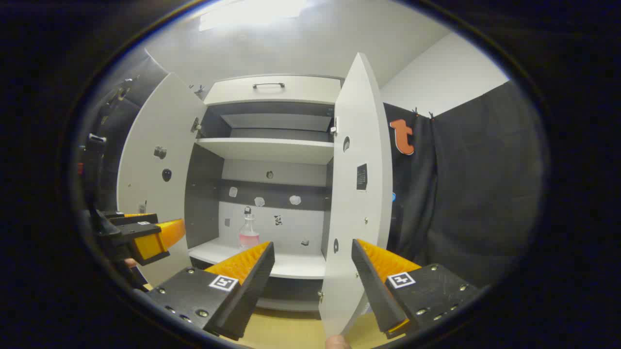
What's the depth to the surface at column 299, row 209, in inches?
Approx. 27.2 in.
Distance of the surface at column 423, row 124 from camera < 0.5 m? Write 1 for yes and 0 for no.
0
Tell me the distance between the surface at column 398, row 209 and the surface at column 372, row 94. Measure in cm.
Approx. 74.9 cm.
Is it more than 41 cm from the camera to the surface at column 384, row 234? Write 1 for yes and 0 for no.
0
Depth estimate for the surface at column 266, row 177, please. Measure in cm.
Approx. 69.5 cm.
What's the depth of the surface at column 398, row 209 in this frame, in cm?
Approx. 73.5 cm.
